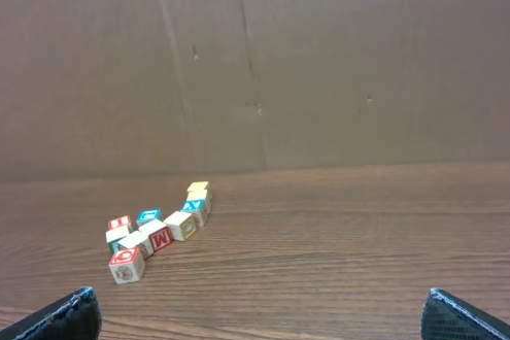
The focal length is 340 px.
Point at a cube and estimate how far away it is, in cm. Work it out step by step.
Position in the image: (128, 263)
Edge pixels: (124, 249), (130, 282)
Apparent size = √((130 − 124)² + (282 − 249)²) = 34 px
True size ≈ 4.0 cm
Depth = focal length × true size / apparent size = 340 × 4.0 / 34 = 40.0 cm
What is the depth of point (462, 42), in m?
0.486
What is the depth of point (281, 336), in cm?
30.3
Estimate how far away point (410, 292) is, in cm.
32.6
